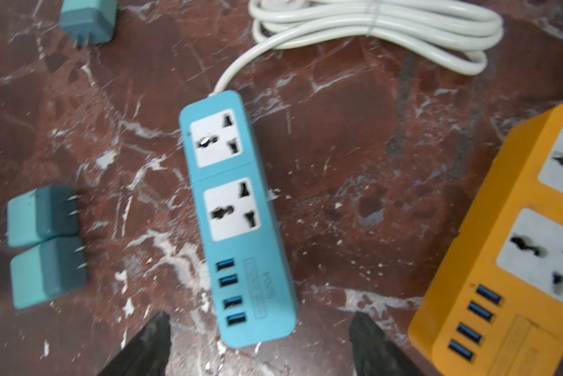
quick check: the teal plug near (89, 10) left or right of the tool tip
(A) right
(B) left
(B)

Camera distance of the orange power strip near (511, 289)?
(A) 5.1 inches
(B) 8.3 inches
(A)

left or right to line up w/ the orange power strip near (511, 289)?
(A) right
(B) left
(A)

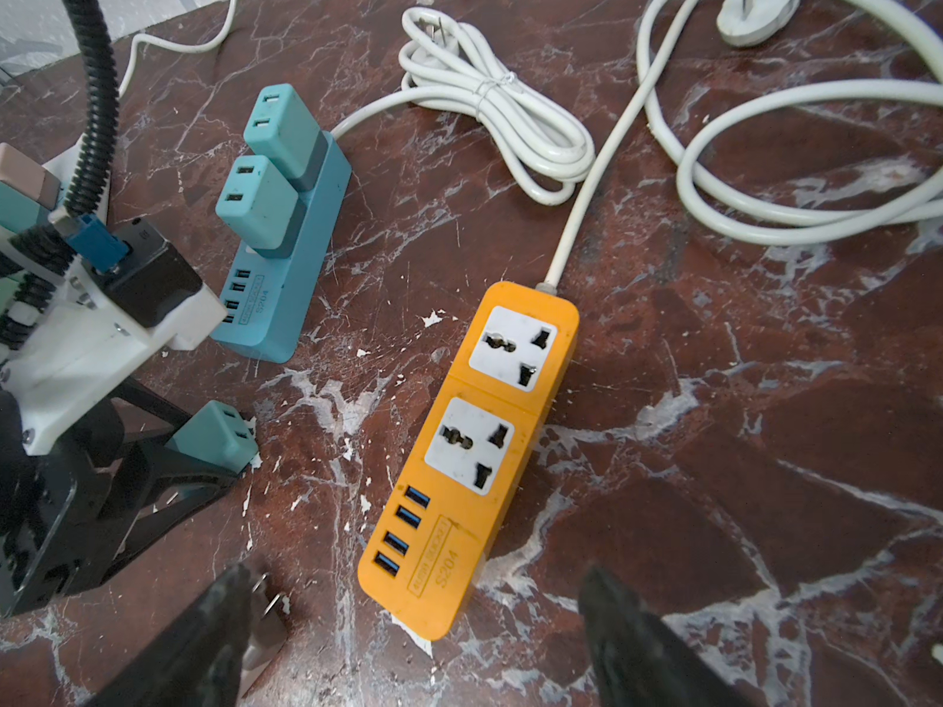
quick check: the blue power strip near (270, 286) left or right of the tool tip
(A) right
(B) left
(B)

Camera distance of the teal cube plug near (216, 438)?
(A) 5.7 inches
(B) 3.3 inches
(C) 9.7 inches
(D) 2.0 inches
(C)

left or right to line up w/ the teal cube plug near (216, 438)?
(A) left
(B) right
(A)

